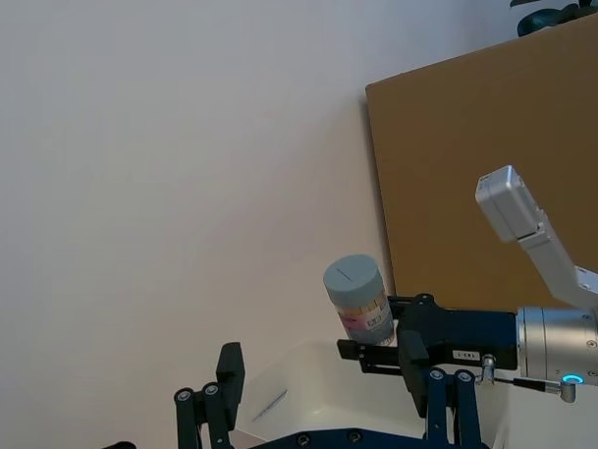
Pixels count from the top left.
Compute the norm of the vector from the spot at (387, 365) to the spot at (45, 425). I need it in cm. I get 35.4 cm.
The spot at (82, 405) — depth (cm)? About 42.8 cm from the camera.
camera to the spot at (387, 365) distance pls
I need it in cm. I'd say 34.2 cm.
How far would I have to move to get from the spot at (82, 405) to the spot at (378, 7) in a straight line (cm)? They're about 102.2 cm apart.
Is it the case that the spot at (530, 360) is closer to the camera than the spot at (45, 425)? yes
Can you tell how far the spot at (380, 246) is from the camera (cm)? Estimated at 94.5 cm.
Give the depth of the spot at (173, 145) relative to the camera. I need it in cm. It's roughly 52.5 cm from the lens.
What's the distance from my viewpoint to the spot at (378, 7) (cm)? The spot at (378, 7) sits about 96.6 cm away.
